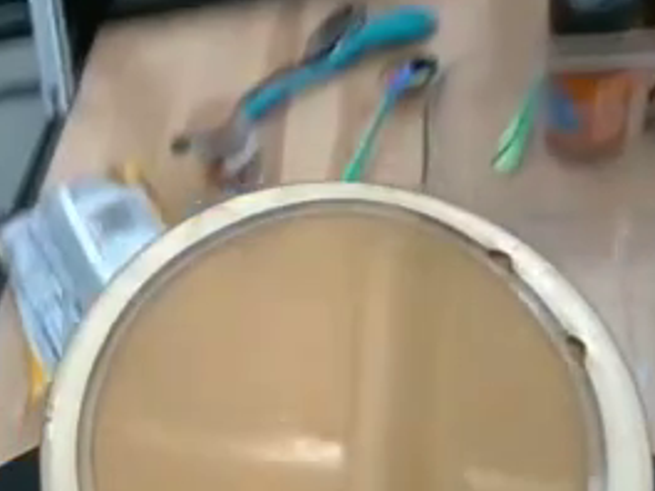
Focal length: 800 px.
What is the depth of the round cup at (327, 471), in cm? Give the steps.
Physical size ≈ 5.7 cm
Edges: (40, 471), (653, 471)
Size in pixels = 653 - 40 = 613 px
Depth = focal length * physical size / size in pixels = 800 * 5.7 / 613 = 7.4 cm
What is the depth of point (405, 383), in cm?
8.2
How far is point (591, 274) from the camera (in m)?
0.42
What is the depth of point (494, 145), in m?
0.49
